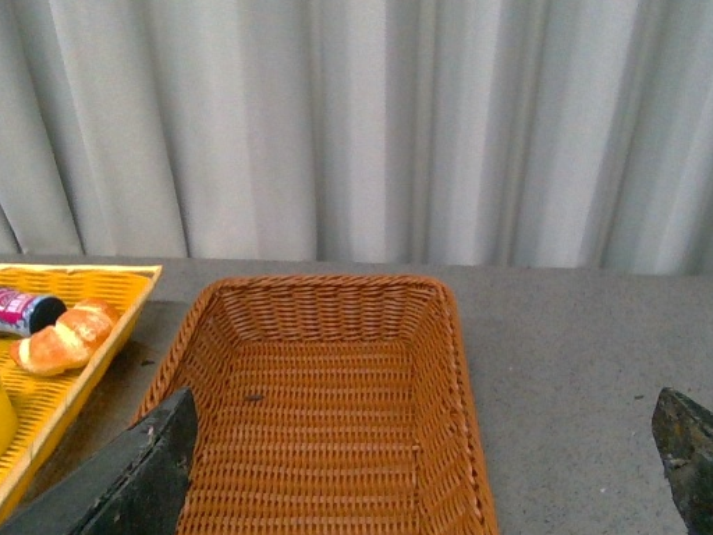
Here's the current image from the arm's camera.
Query: The spot at pixel (407, 401) further away than the spot at pixel (270, 152)? Answer yes or no.
Result: no
Query: For this photo, is the spot at pixel (368, 254) or the spot at pixel (425, 427) closer to the camera?
Result: the spot at pixel (425, 427)
Query: What's the range from the camera to the spot at pixel (446, 280)?
Result: around 69.5 centimetres
